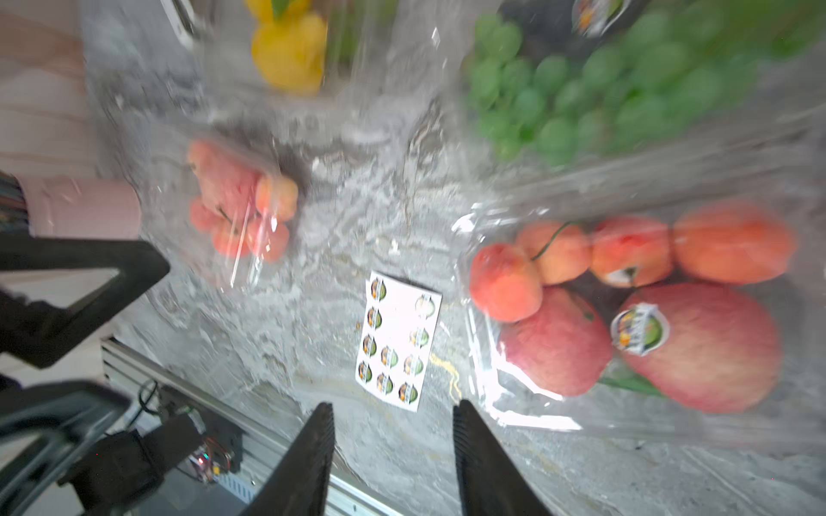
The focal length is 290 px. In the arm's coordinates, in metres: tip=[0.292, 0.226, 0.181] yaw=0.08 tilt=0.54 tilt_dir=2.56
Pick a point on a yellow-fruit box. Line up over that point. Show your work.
Yellow-fruit box: pixel (291, 48)
Where the gripper would land: (484, 291)
Error right in the picture ≈ -0.152 m
Error up in the picture ≈ 0.185 m
Picture right, in the arm's axes = (cos(yaw), sin(yaw)) = (cos(0.08), sin(0.08)) = (0.997, 0.080)
Picture up, in the arm's axes = (-sin(yaw), cos(yaw)) = (-0.080, 0.997)
Move = error right × picture right + error up × picture up = -0.152 × (0.997, 0.080) + 0.185 × (-0.080, 0.997) = (-0.166, 0.172) m
Target = tip + move = (0.292, 0.226) + (-0.166, 0.172) = (0.126, 0.398) m
Length of the move = √((-0.166)² + 0.172²) = 0.239 m
Lined up to begin with (within 0.02 m)? 0.239 ≥ 0.02, so no
